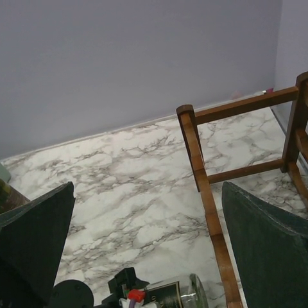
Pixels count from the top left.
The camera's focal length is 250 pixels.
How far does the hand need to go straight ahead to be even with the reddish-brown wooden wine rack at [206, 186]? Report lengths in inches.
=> 4.5 in
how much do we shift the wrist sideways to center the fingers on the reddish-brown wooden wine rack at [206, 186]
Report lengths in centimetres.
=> right 7.6 cm
